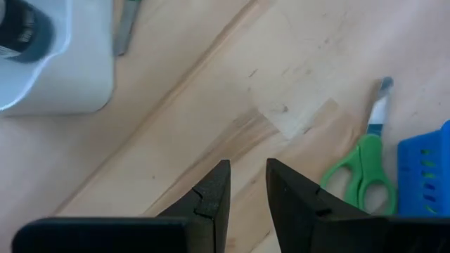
Query: The blue basket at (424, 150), left or right of the fingertips, and how much?
Result: 11.5 cm to the right
Query: Is the tool tip left of the green scissors? Answer yes or no.
Result: yes
Query: Compute the distance along the gripper's forward axis from the finger tips to the blue basket.
Result: 3.4 cm
Query: I want to know the distance between the gripper fingertips and the blade at (378, 114).
Result: 13.5 cm
Query: how far do I still have to push forward to be even with the green scissors
Result: 6.0 cm
